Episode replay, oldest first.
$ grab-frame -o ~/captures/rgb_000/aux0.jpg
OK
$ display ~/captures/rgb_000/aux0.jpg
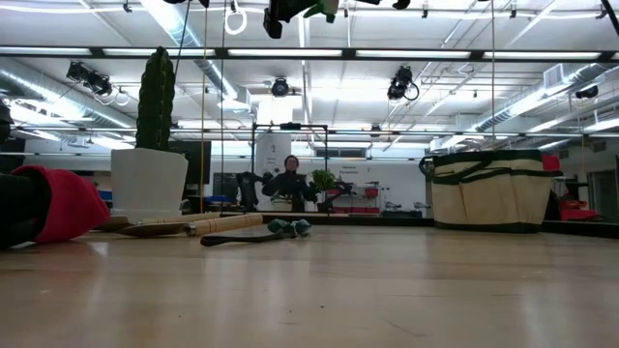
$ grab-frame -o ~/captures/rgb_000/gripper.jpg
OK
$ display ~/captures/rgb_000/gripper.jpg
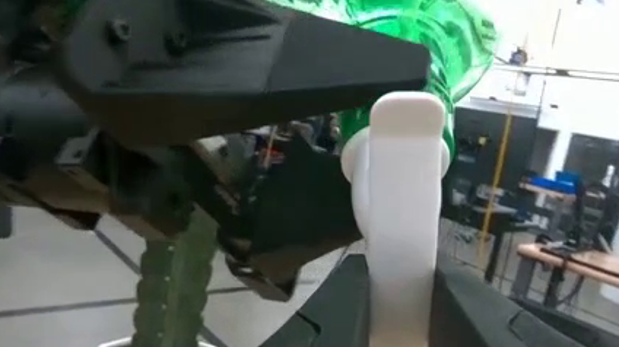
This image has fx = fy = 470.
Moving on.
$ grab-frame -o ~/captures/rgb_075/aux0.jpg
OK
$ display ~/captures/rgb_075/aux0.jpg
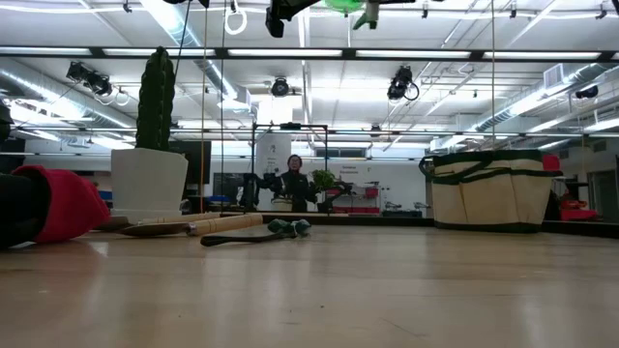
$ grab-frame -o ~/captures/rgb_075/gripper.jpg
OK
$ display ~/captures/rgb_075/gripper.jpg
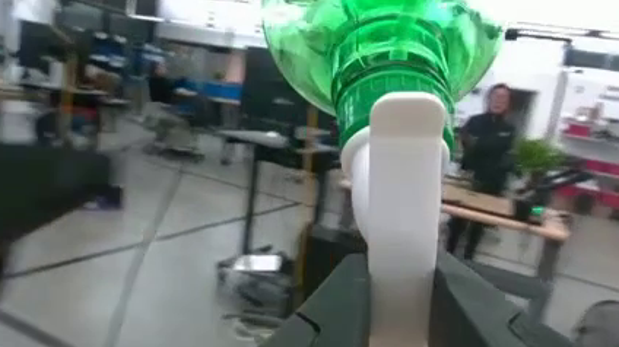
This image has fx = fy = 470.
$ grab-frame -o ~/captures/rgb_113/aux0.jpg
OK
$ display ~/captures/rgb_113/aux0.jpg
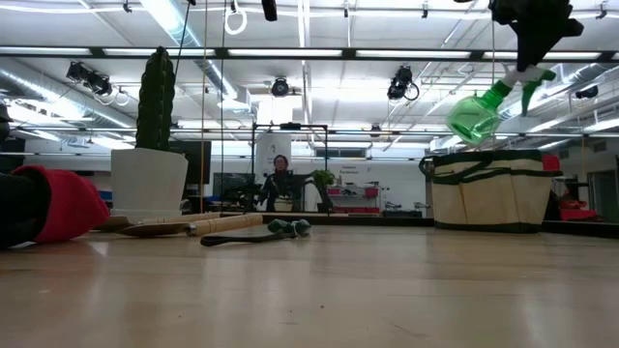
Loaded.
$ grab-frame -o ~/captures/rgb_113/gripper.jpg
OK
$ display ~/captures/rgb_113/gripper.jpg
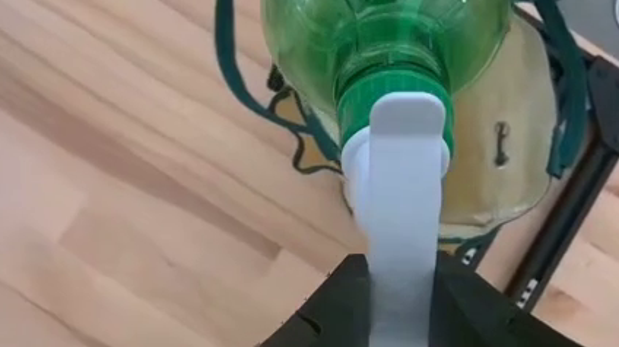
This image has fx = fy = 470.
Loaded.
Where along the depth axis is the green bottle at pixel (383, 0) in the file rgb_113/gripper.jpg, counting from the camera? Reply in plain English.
134 mm or so.
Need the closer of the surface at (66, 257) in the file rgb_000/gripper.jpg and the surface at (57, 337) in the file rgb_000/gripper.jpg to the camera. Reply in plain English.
Pretty sure it's the surface at (57, 337) in the file rgb_000/gripper.jpg.
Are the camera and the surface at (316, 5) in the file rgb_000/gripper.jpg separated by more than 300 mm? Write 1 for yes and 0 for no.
0
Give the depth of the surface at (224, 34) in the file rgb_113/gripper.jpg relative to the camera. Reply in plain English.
The depth is 289 mm.
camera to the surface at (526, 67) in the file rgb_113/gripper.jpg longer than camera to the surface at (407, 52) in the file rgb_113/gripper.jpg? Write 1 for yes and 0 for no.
1
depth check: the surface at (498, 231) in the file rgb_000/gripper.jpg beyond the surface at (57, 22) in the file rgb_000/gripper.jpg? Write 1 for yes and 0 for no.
1
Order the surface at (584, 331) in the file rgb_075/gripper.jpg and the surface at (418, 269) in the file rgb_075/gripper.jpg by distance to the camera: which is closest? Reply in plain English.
The surface at (418, 269) in the file rgb_075/gripper.jpg is the nearer one.
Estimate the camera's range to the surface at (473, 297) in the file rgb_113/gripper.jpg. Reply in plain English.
Approximately 77 mm.
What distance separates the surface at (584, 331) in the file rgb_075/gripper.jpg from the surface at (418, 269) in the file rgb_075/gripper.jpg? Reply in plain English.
That's roughly 2708 mm.
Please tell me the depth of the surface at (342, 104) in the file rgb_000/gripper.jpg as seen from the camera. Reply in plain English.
Maybe 117 mm.
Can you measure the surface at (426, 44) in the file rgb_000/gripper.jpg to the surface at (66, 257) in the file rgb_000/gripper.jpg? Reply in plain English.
Somewhere around 3693 mm.
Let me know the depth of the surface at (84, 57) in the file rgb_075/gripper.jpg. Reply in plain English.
Somewhere near 4741 mm.
